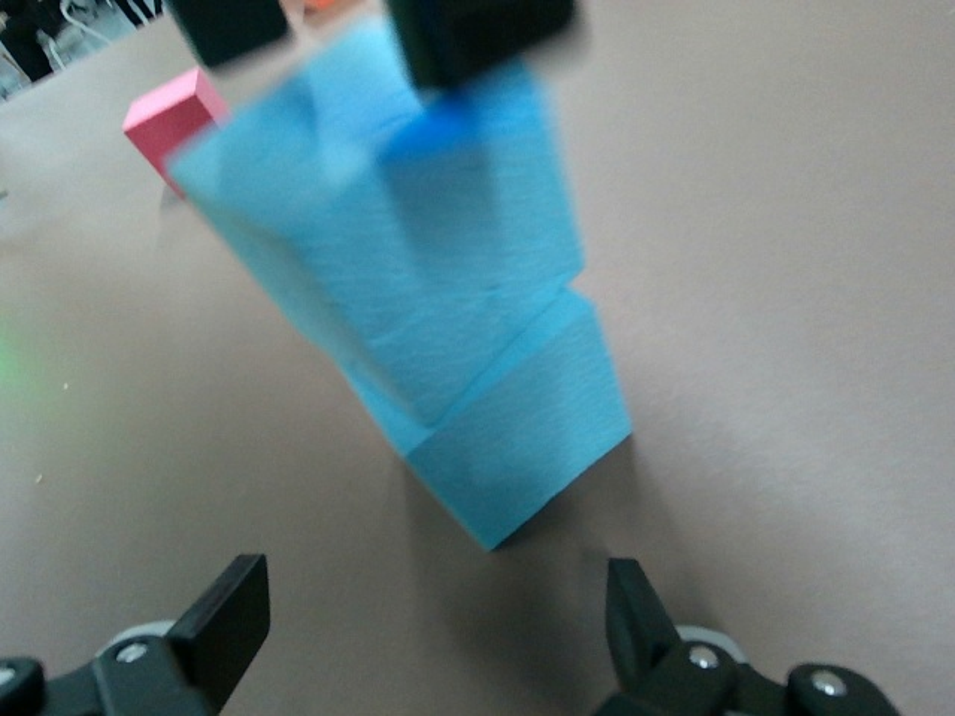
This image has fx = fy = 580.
You're trying to reach the bottom blue block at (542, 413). Move left or right?

right

You're trying to reach the pink cube. Move left or right?

left

gripper pushed 5 in where it points... still short of the pink cube?

yes

